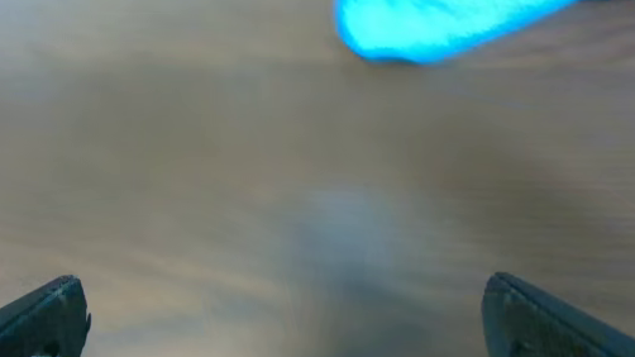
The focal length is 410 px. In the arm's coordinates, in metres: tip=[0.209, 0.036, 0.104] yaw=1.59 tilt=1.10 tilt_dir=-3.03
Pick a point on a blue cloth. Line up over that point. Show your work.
Blue cloth: at (421, 6)
Where the gripper would land: below the image
Gap right in the image ≈ 0.092 m
Gap up in the image ≈ 0.252 m
Image right, in the arm's axes = (cos(yaw), sin(yaw)) = (cos(1.59), sin(1.59)) = (-0.019, 1.000)
Image up, in the arm's axes = (-sin(yaw), cos(yaw)) = (-1.000, -0.019)
Move = gap right × image right + gap up × image up = 0.092 × (-0.019, 1.000) + 0.252 × (-1.000, -0.019) = (-0.254, 0.087) m
Target = tip + move = (0.209, 0.036) + (-0.254, 0.087) = (-0.045, 0.123) m
Distance to move = √((-0.254)² + 0.087²) = 0.268 m
Lined up to begin with (within 0.02 m)? 0.268 ≥ 0.02, so no
